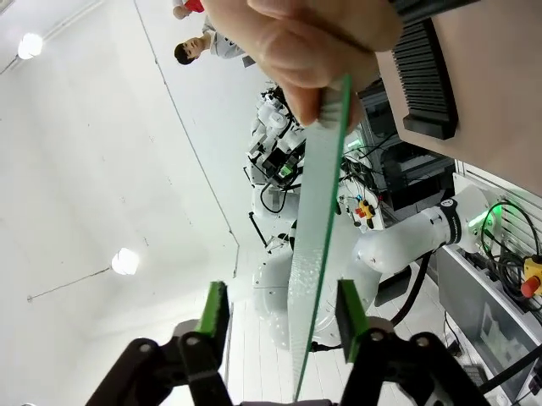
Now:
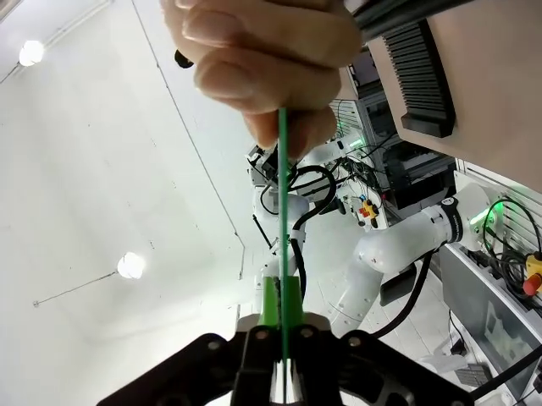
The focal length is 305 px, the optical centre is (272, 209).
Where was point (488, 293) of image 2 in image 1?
[484, 295]
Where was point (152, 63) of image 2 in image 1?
[150, 58]
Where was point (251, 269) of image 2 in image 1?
[245, 267]
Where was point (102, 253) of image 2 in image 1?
[96, 249]
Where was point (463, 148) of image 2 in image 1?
[465, 150]
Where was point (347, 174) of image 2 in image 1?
[344, 174]
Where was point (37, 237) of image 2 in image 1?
[32, 231]
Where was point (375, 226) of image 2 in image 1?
[371, 226]
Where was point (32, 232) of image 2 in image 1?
[27, 226]
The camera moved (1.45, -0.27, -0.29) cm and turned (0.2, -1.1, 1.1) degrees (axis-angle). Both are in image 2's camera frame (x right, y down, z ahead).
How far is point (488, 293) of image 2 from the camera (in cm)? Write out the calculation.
Match in image 1: (484, 295)
Lens distortion: too large to triangulate
Estimated depth ≈ 74.5 cm
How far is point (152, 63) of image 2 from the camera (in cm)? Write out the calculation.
Match in image 1: (150, 58)
Lens distortion: too large to triangulate
Estimated depth ≈ 415.3 cm
